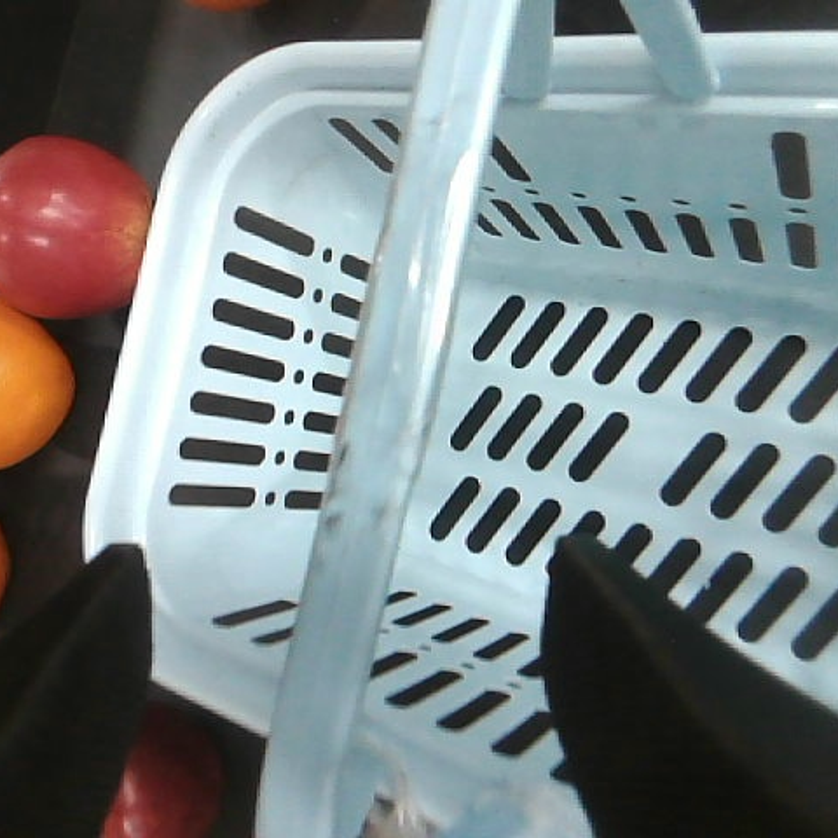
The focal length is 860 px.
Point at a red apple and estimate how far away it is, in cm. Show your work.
Location: (61, 224)
Opposite edges: (39, 316), (75, 138)
Apparent size = √((75 - 39)² + (316 - 138)²) = 182 px
Physical size ≈ 9.5 cm
Distance = focal length · physical size / apparent size = 860 · 9.5 / 182 = 44.9 cm
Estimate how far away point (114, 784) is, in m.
0.10
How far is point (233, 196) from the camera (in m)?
0.28
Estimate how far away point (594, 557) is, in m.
0.11
